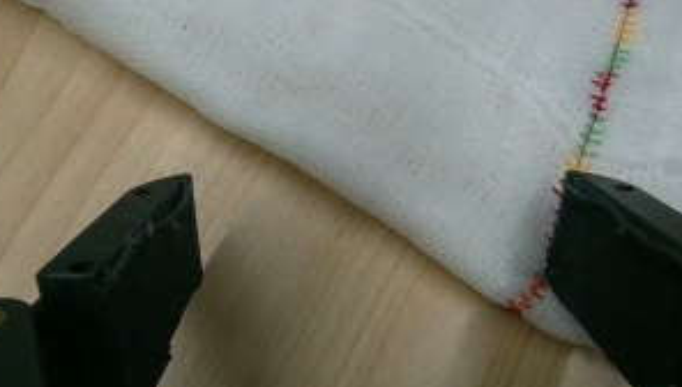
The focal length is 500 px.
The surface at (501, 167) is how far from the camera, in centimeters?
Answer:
About 11.0 centimeters from the camera.
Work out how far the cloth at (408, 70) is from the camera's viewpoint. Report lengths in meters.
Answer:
Looks like 0.110 meters.
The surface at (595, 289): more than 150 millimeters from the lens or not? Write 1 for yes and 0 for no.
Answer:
0
